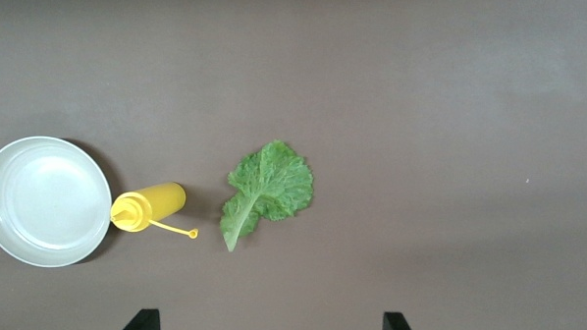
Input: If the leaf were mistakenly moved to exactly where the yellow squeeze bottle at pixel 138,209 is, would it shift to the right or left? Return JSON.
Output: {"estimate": "left"}
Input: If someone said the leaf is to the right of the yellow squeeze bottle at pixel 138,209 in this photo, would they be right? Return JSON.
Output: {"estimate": "yes"}
